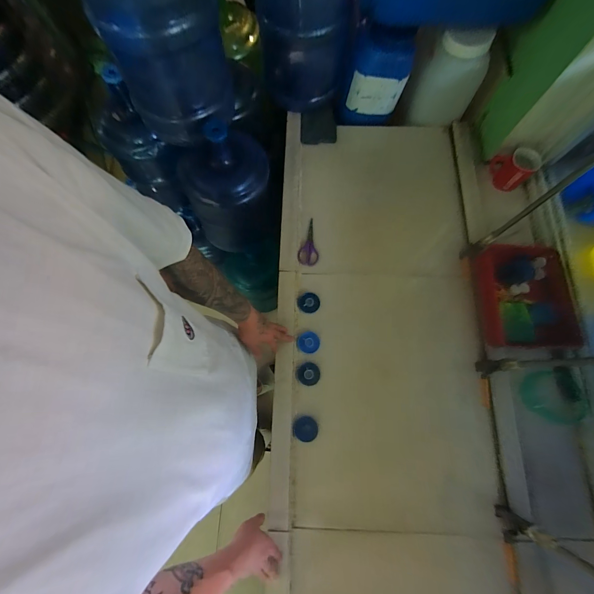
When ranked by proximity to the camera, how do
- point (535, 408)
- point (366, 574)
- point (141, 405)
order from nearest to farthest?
point (141, 405)
point (366, 574)
point (535, 408)

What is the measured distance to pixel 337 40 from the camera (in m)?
0.868

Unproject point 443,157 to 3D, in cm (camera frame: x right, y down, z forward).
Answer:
(47.0, -44.8, 93.4)

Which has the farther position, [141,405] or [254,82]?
[254,82]

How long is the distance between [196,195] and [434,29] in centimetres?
74.2

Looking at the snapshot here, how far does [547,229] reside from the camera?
2.730ft

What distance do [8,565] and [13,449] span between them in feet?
0.183

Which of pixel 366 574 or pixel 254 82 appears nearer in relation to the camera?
pixel 366 574

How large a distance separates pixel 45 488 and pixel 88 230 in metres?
0.159

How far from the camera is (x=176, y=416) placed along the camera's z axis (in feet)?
0.849

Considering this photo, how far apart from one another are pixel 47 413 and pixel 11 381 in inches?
1.08

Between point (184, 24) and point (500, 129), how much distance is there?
90.0cm

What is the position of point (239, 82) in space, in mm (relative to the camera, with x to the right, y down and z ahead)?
(-186, -690, 923)

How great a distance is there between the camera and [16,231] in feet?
0.505

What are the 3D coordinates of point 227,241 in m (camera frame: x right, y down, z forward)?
(-0.248, -0.198, 1.015)

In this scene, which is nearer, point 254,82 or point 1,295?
point 1,295

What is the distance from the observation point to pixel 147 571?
9.27 inches

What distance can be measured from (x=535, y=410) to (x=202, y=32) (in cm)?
109.6

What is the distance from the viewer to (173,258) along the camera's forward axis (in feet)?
1.120

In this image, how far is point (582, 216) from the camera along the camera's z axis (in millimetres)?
819

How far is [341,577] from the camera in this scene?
62.2 centimetres

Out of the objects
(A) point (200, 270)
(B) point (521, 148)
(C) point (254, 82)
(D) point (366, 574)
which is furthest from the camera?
(C) point (254, 82)

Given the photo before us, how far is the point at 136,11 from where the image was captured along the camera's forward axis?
48.8 centimetres
